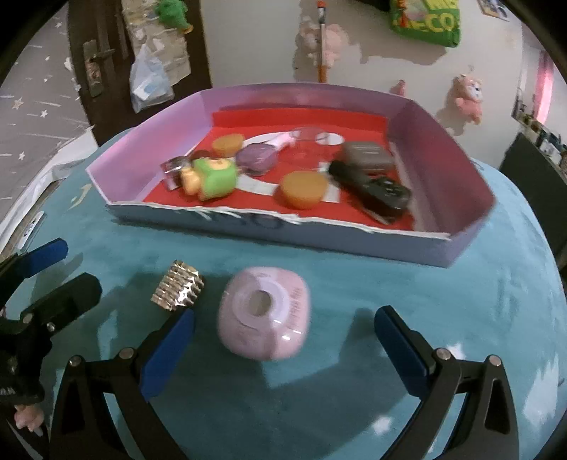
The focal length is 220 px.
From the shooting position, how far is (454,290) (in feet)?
0.39

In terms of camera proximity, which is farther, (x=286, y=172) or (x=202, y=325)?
(x=286, y=172)

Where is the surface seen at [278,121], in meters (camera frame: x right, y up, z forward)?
(-0.008, 0.175, 0.271)

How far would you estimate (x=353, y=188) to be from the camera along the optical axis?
0.566 feet

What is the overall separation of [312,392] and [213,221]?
11.7 centimetres

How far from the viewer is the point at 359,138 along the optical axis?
244mm

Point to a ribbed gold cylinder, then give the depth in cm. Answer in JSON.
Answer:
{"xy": [179, 290], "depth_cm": 11.5}

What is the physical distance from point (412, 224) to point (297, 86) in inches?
9.01

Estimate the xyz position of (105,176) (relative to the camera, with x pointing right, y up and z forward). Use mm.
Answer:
(-179, 69, 154)

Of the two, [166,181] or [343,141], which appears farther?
[343,141]

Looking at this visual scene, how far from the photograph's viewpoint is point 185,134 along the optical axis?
0.26 metres

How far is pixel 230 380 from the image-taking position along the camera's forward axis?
9.8 centimetres

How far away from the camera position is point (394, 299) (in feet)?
0.40

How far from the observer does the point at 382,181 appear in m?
0.16

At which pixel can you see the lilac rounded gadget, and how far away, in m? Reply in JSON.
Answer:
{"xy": [263, 313], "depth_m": 0.099}

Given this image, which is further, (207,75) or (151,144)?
(207,75)

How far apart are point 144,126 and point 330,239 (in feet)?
0.79

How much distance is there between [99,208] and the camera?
204mm

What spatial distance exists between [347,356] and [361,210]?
11.4 cm
